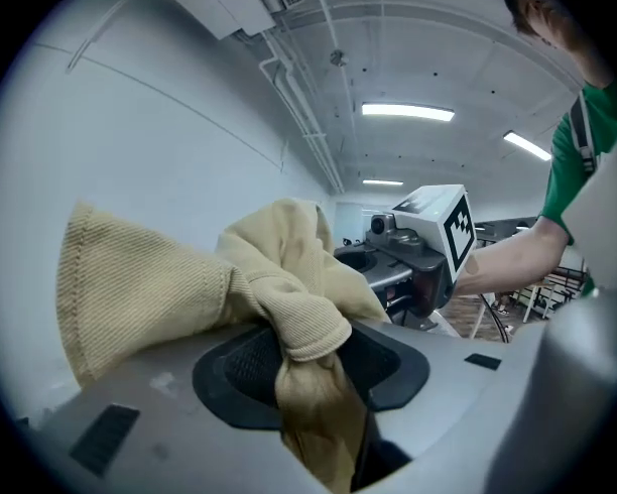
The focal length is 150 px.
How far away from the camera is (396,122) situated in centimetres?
237.0

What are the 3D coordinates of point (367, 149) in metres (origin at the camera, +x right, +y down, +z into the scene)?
(1.695, -2.796, 3.762)

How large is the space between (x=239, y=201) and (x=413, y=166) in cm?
524.2

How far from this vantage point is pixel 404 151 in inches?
135.58

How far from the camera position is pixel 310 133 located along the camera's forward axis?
2.06 meters

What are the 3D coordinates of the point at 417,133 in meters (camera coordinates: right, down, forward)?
(2.497, -2.580, 2.520)

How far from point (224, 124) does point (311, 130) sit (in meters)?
1.40

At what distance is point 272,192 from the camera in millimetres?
2148

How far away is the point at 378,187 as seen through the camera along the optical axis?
16.092ft

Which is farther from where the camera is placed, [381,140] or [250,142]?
[381,140]

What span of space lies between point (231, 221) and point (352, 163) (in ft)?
15.29

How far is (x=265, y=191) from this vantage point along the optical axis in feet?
6.50

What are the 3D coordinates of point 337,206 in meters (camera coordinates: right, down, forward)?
(1.080, -1.536, 5.554)

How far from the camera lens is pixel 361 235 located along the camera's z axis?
17.335 ft

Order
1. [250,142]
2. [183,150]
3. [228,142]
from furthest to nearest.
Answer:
[250,142], [228,142], [183,150]

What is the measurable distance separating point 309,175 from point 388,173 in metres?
3.13

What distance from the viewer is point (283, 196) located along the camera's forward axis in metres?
2.46

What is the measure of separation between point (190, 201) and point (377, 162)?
5.13 meters

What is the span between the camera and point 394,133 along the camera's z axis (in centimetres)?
276.7

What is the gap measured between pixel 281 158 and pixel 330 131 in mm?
1856

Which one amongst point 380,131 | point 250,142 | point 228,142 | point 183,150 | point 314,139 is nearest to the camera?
point 183,150

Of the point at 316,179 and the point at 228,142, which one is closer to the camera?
the point at 228,142

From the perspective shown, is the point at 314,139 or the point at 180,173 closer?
the point at 180,173
